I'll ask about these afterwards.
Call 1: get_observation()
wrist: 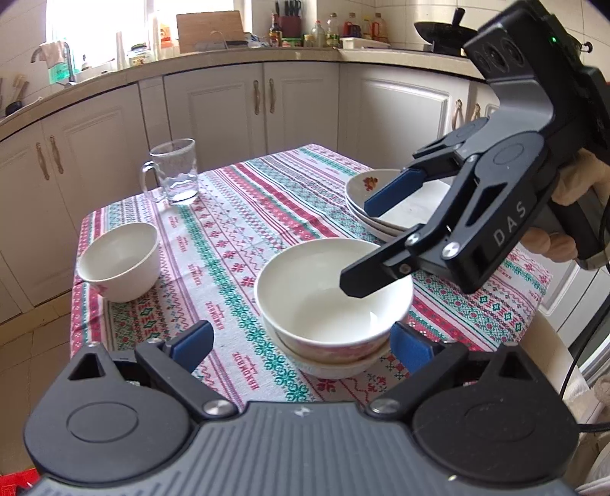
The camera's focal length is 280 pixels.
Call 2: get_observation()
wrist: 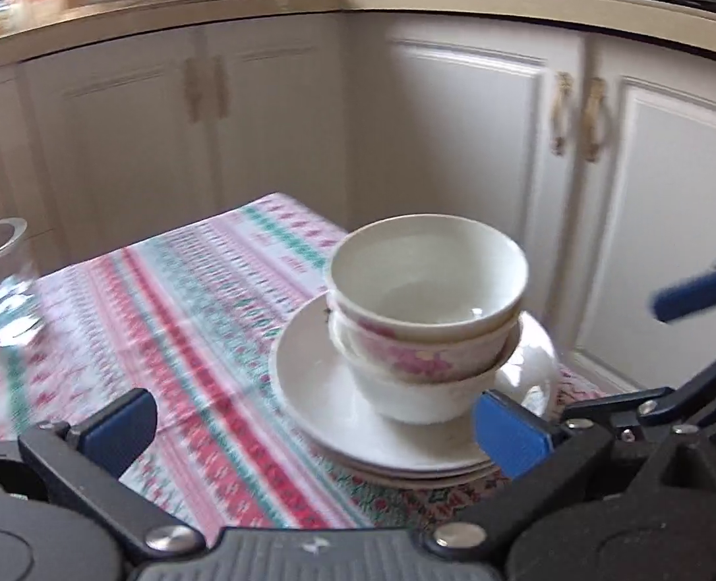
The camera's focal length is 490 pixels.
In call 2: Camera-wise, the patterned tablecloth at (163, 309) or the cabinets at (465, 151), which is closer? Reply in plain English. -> The patterned tablecloth is nearer the lens.
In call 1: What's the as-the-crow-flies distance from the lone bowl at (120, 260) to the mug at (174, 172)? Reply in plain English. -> approx 17.6 centimeters
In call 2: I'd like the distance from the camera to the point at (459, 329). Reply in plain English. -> Depth: 22.3 centimeters.
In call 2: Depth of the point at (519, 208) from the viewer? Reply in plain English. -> Around 89.0 centimeters.
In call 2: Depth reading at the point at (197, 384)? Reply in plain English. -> Its depth is about 34.5 centimeters.
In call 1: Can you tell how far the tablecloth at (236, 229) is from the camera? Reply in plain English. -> 38.5 centimeters.
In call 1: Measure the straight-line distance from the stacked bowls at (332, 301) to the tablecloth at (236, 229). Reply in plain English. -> Close to 20.5 centimeters.
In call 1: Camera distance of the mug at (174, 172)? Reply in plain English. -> The depth is 41.0 centimeters.
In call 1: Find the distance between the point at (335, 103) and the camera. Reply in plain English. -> Looks like 115.2 centimeters.
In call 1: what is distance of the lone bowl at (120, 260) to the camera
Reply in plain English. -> It's about 30.5 centimeters away.
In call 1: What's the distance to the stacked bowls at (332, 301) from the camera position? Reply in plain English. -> Approximately 23.4 centimeters.
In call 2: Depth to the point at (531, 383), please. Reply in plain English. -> The depth is 30.4 centimeters.
